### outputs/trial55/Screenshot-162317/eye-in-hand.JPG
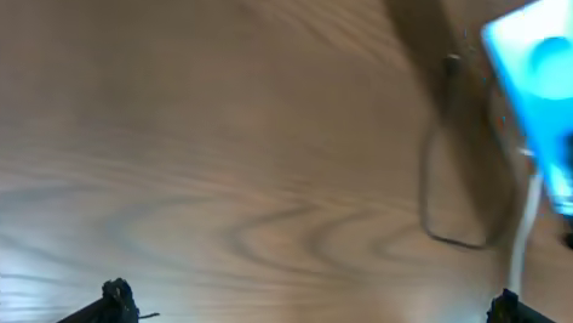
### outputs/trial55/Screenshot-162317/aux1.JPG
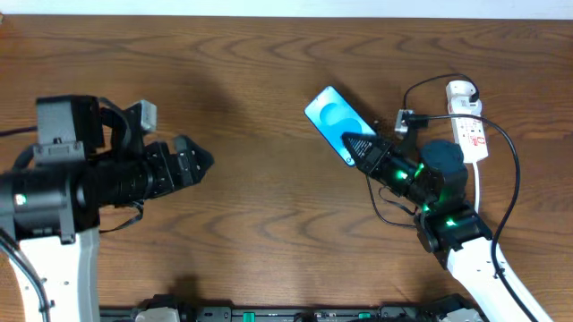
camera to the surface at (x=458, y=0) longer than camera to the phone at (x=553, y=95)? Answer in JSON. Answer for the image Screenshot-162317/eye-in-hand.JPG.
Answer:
{"value": true}
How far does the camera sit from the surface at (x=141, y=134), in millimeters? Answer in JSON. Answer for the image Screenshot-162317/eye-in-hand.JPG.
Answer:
{"value_mm": 357}
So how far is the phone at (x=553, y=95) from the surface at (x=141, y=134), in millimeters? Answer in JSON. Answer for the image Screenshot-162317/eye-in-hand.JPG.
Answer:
{"value_mm": 332}
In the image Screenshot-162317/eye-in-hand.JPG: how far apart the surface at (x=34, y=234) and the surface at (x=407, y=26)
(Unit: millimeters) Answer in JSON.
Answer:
{"value_mm": 453}
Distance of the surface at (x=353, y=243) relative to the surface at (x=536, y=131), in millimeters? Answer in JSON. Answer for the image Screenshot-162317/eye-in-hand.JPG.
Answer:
{"value_mm": 247}
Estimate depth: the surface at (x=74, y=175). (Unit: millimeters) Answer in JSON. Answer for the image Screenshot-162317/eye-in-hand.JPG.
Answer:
{"value_mm": 335}
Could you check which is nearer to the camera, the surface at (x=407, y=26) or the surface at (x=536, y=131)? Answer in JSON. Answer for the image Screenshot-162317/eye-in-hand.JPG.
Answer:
{"value": "surface at (x=536, y=131)"}
